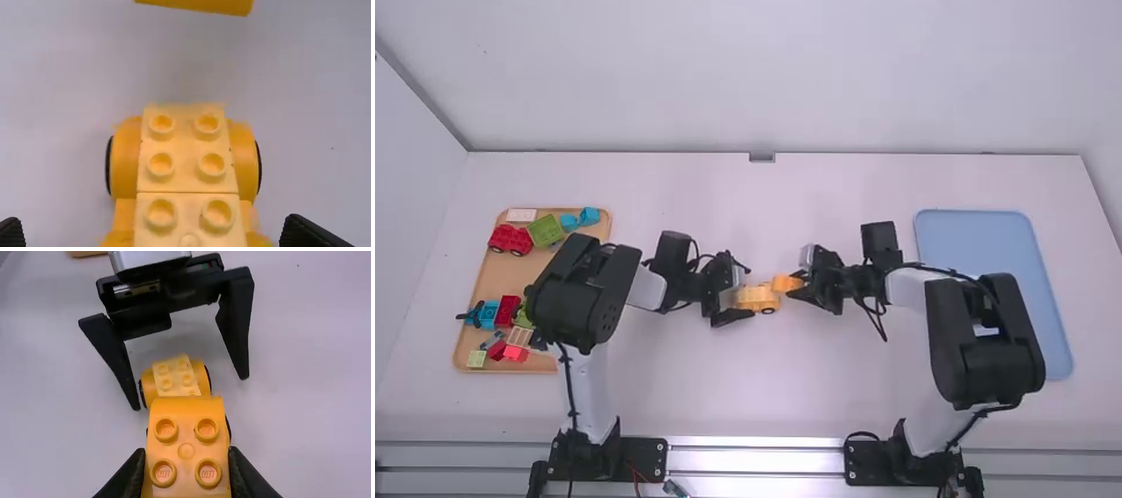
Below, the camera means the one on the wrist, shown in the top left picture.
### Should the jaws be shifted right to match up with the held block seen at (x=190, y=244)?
yes

